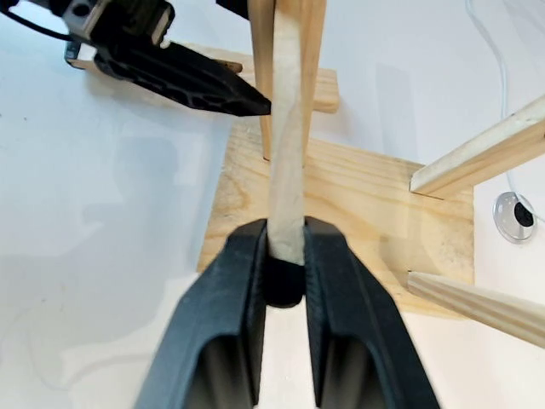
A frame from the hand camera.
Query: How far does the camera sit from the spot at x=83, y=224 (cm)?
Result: approx. 20.5 cm
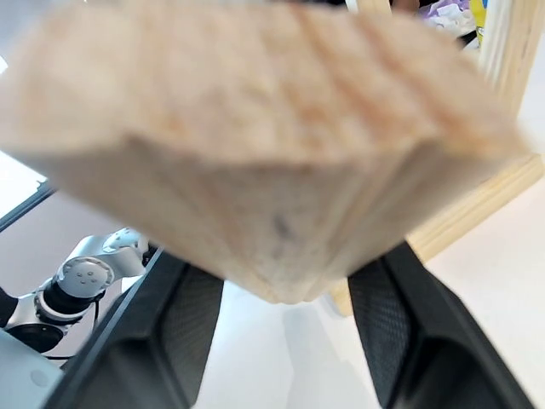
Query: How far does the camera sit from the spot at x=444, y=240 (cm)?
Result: approx. 25.1 cm
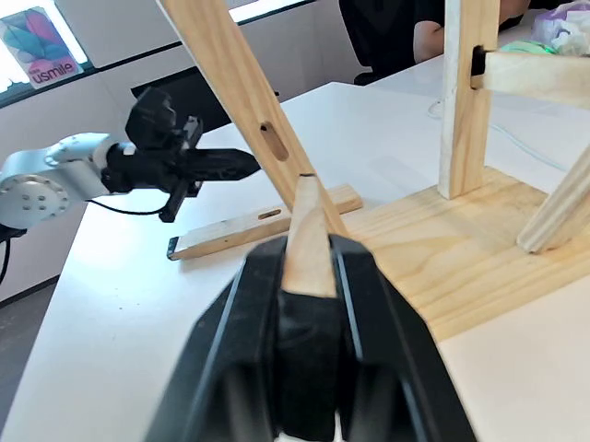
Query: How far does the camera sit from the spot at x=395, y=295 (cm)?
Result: approx. 6.7 cm
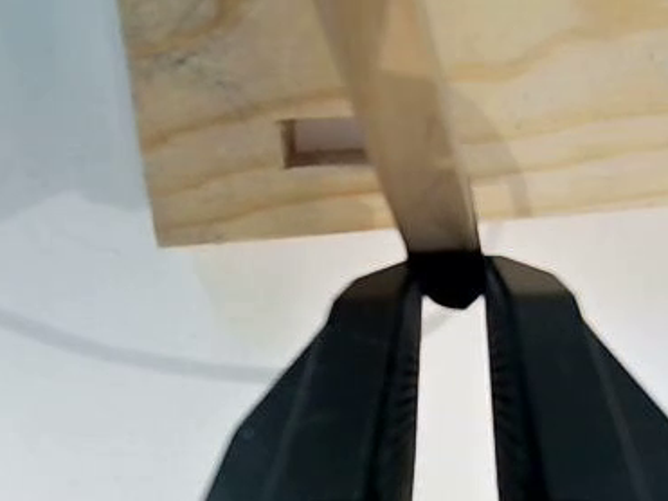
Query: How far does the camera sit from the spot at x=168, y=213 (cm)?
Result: approx. 15.2 cm
